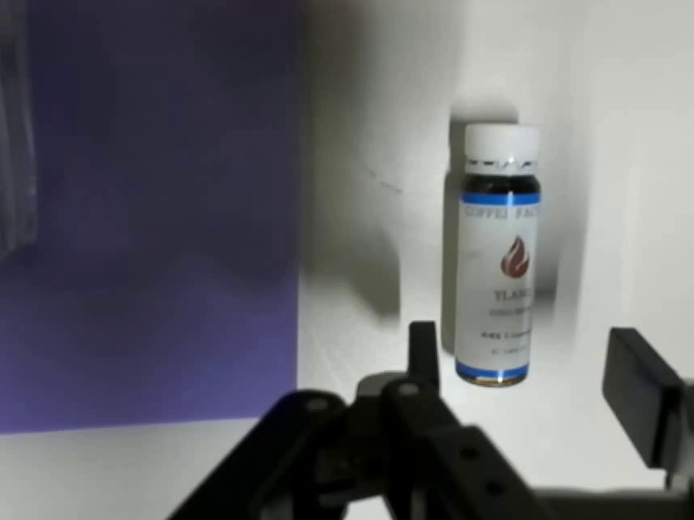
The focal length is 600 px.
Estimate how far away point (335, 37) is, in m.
0.17
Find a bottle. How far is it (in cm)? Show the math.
Location: (496, 268)
Endpoints: (487, 385), (505, 124)
Size in pixels = sqrt((505 - 487)^2 + (385 - 124)^2) = 262 px
Actual size ≈ 8.0 cm
Depth = focal length * actual size / size in pixels = 600 * 8.0 / 262 = 18.3 cm
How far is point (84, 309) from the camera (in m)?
0.17
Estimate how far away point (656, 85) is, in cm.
19.0
